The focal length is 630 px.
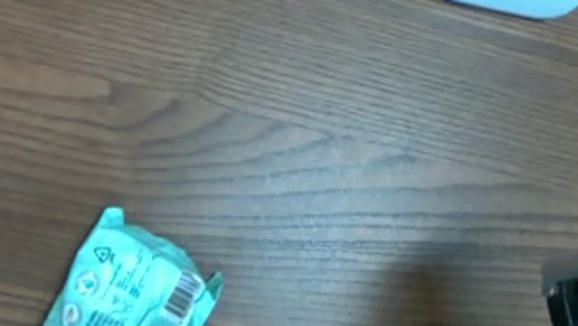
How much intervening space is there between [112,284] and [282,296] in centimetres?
9.6

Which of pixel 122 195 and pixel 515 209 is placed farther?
pixel 515 209

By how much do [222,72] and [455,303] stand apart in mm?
198

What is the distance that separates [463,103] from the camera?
39.5 centimetres

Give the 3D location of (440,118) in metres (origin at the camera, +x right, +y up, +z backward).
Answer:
(0.094, 0.027, -0.391)

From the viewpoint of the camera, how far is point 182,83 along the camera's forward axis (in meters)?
0.37

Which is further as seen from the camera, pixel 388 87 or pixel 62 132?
pixel 388 87

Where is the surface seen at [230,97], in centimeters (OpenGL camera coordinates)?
(-3.4, 3.8, -37.1)

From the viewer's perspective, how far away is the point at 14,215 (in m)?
0.34

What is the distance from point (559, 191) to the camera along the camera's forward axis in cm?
39.9

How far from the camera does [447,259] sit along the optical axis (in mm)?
381

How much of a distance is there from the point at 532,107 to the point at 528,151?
0.03 metres

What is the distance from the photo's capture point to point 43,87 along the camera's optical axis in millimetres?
354

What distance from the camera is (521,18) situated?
409 millimetres

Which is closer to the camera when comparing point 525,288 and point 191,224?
point 191,224

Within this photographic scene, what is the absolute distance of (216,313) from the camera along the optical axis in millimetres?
354

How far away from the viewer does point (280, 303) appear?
14.22 inches

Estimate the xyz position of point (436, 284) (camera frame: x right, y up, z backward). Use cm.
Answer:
(9.0, -7.4, -37.8)

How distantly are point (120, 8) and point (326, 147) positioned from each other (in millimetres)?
144

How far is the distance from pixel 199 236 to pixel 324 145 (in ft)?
0.30

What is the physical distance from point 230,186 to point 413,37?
14.7 centimetres
